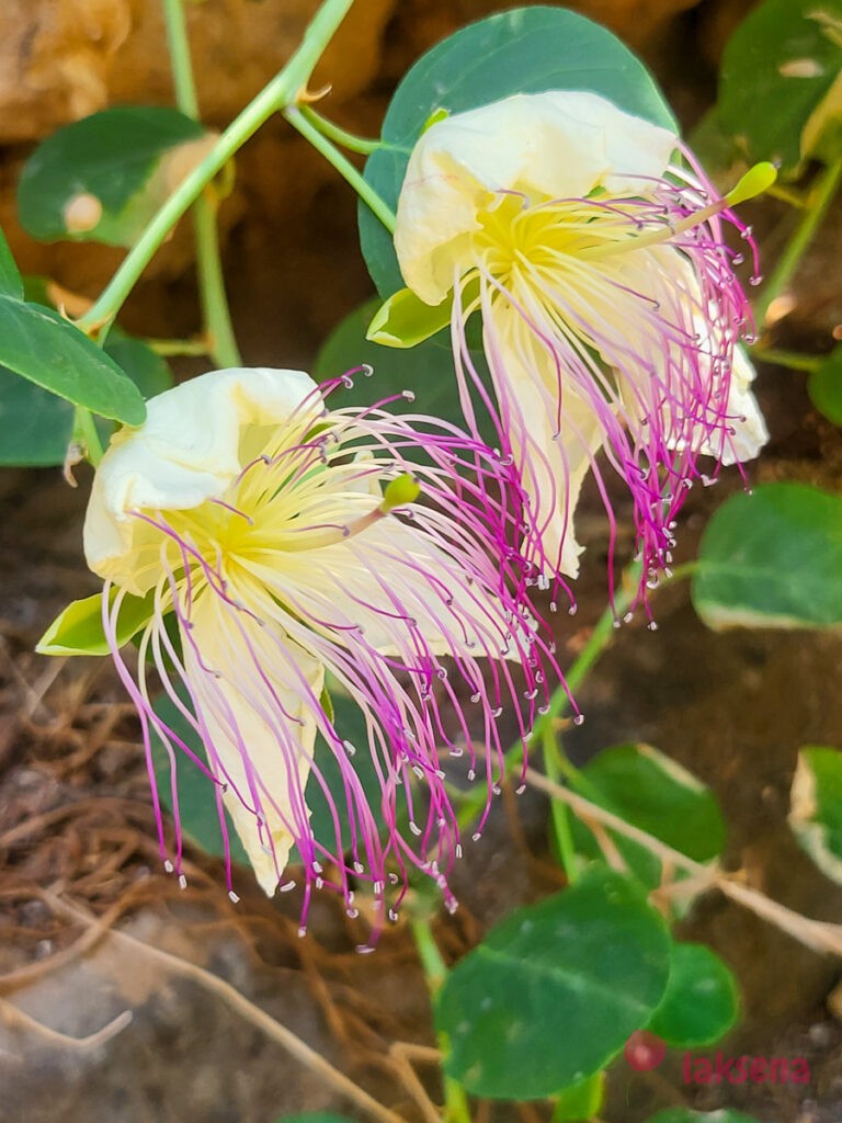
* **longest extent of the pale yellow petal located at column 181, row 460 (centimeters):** 2.4
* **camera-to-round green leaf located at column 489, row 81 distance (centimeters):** 16.0
